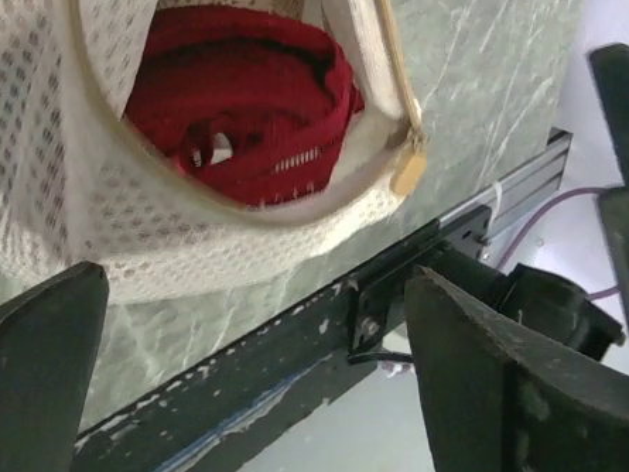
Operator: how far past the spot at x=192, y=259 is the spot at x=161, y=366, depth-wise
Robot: Depth difference is 184 millimeters.
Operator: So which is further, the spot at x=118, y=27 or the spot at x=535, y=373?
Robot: The spot at x=118, y=27, it's more distant.
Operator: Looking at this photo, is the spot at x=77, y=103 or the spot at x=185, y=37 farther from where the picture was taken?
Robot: The more distant is the spot at x=185, y=37.
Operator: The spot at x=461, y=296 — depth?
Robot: That's 121 millimeters.
